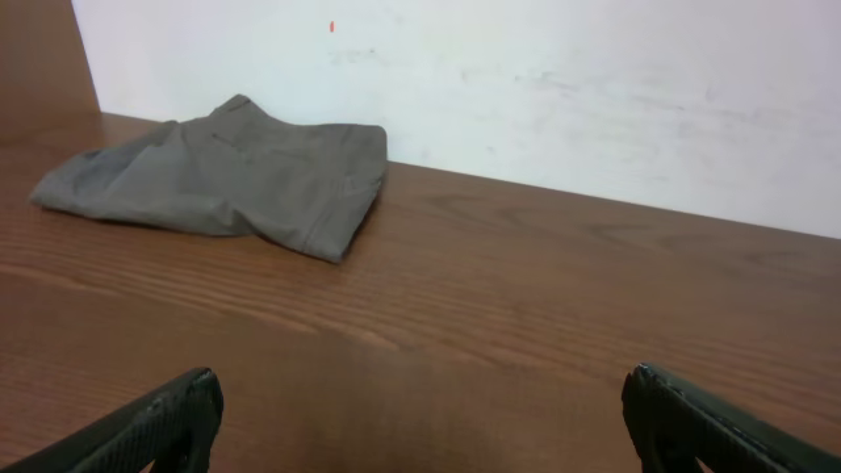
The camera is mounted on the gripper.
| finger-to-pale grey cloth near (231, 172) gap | 44 centimetres |
